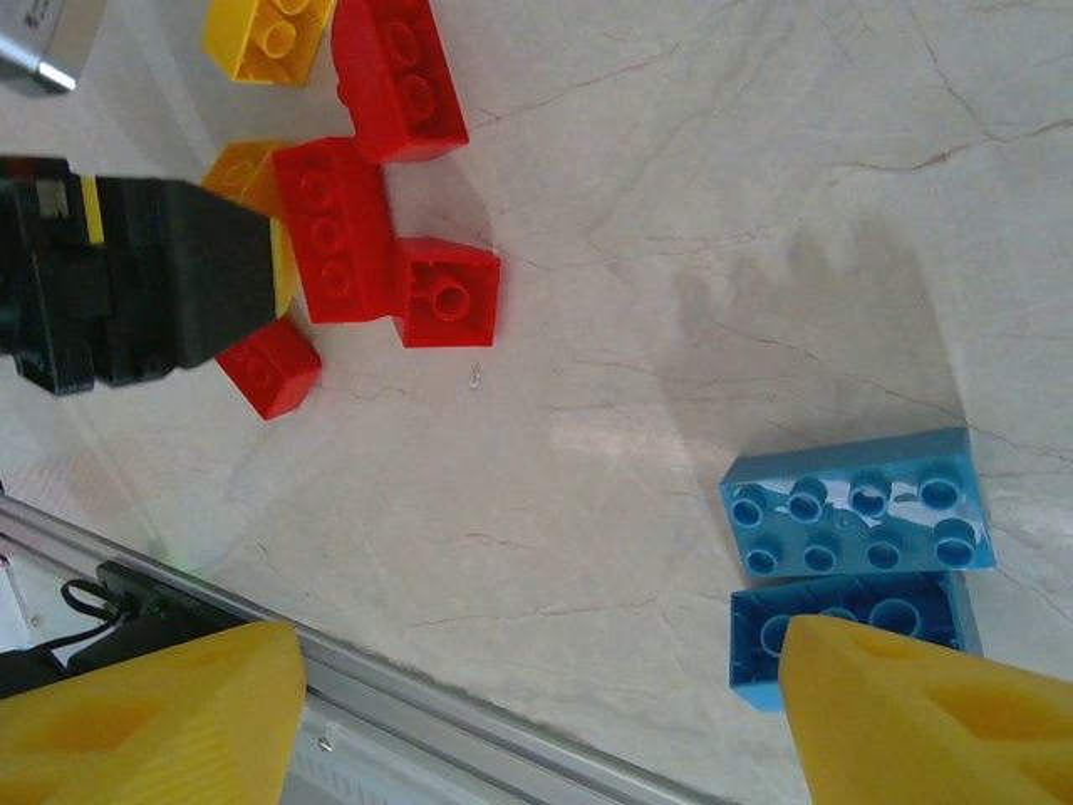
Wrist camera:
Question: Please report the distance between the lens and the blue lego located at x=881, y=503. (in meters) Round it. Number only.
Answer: 0.17

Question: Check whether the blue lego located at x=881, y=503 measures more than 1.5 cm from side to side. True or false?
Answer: True

